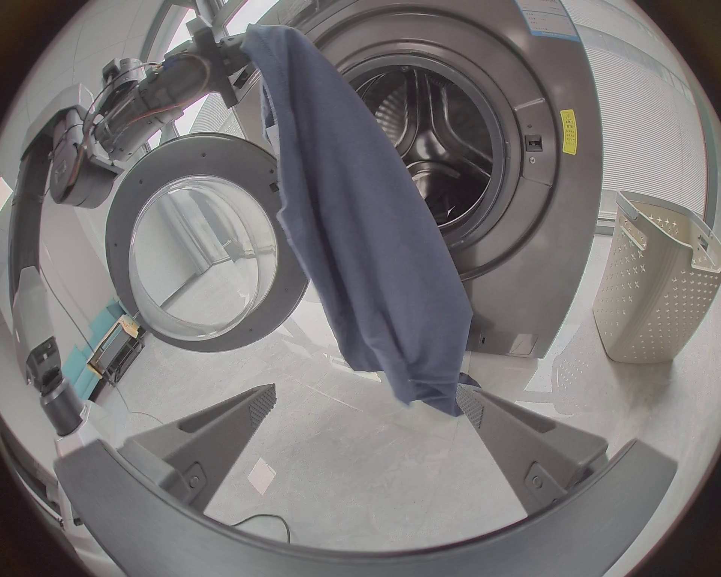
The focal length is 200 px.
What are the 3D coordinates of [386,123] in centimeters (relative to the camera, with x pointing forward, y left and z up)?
(43.0, -6.8, 44.7)

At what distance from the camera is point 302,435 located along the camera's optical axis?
43.5cm

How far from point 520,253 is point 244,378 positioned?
92.8 cm

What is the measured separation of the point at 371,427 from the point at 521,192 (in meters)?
0.542

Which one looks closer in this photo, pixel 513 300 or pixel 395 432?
pixel 513 300

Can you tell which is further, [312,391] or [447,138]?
[312,391]

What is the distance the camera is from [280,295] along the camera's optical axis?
401mm

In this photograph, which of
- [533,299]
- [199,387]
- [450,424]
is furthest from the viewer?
[199,387]

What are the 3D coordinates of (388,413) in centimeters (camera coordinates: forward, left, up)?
(42.1, -6.6, -30.5)

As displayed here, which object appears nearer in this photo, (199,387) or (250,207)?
(250,207)

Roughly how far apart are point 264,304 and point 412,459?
461mm

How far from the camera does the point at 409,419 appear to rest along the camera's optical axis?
39.3cm

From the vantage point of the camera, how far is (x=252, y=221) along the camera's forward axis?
1.063 ft

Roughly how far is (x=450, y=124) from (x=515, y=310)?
0.459 meters

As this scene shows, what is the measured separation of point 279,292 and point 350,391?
331 mm

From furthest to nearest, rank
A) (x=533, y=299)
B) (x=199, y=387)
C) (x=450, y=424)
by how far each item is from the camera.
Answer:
(x=199, y=387), (x=450, y=424), (x=533, y=299)

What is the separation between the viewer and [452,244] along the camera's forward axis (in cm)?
30.5

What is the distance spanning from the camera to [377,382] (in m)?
0.500

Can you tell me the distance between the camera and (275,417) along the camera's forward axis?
0.499m

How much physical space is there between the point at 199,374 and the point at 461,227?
1.250 metres

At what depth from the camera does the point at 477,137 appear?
36.7cm

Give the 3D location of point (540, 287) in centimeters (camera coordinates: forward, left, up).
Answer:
(25.7, -30.4, 0.0)

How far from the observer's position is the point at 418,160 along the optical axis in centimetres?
46.7
